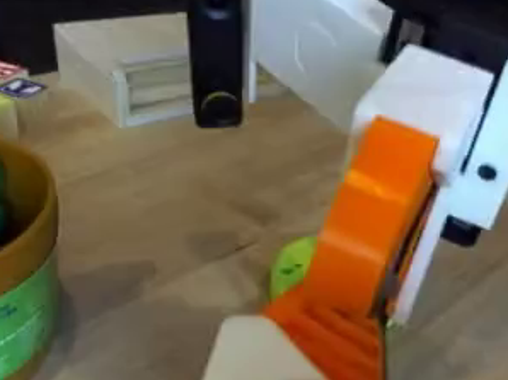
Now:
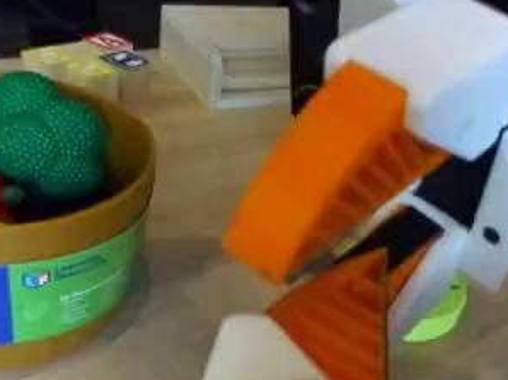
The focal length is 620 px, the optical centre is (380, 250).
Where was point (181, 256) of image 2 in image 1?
[107, 287]
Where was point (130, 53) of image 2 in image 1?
[25, 80]
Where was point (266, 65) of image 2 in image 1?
[174, 75]
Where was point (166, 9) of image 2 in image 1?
[58, 29]
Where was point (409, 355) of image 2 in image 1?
hidden
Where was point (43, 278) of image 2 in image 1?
out of view
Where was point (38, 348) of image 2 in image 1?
out of view
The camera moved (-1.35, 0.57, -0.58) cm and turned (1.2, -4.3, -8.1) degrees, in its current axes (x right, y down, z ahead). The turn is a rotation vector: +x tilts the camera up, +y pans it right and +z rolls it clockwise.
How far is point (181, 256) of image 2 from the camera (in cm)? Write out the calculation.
Match in image 1: (107, 287)
Lens distortion: small
Without the rotation = (107, 287) rotated by (-1.2, 4.3, 8.1) degrees = (157, 264)
Shift in x = 157 - 181 = -24 px
Pixels from centre = 157 - 380 = -223 px
Depth = (focal length * move right - pixels from centre * move ahead) / shift = (620 * (-1.35) - (-223) * (-0.58)) / (-24) = (-837 - 129.34) / (-24) = -966.34 / (-24) = 40.3 cm
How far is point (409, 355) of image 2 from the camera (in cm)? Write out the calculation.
Match in image 1: hidden, so can't triangulate
Depth ~ 38.9 cm
